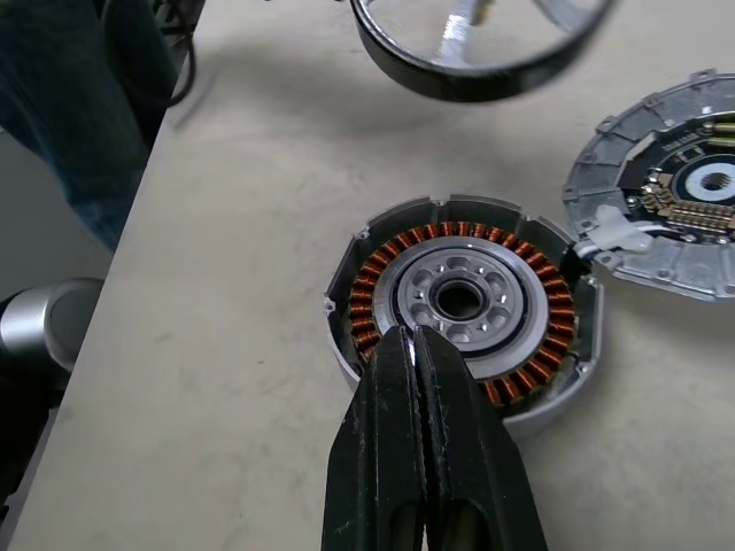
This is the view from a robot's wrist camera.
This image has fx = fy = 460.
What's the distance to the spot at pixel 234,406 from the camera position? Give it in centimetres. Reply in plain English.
The camera is 12.0 centimetres from the spot at pixel 234,406.
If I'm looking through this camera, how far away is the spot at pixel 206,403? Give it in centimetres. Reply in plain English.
It's about 12.1 centimetres away.
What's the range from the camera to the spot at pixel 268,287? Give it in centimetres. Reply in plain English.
The depth is 14.3 centimetres.
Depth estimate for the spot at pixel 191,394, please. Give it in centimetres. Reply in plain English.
That's 12.3 centimetres.
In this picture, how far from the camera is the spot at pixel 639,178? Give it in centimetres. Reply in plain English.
About 12.2 centimetres from the camera.
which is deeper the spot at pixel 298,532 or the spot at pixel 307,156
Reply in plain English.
I think the spot at pixel 307,156.
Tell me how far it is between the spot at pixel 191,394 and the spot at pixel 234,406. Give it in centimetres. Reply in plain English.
~1.3 centimetres
